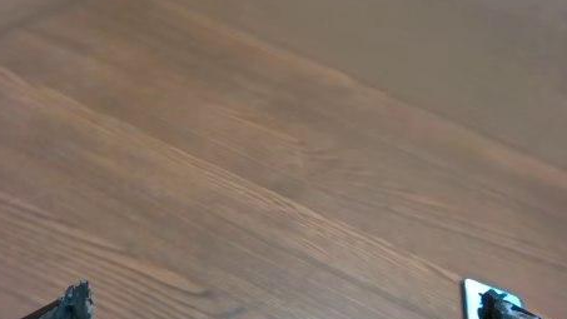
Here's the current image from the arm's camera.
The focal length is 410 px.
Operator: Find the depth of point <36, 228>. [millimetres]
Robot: Somewhere near 402 mm.
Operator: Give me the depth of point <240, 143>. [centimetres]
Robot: 57 cm, roughly.
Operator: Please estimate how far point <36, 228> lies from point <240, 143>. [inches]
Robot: 11 in or so.
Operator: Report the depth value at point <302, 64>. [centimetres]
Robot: Point <302, 64> sits about 79 cm away.
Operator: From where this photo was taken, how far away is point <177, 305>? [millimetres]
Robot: Point <177, 305> sits about 382 mm away.
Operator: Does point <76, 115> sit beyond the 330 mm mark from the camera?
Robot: yes
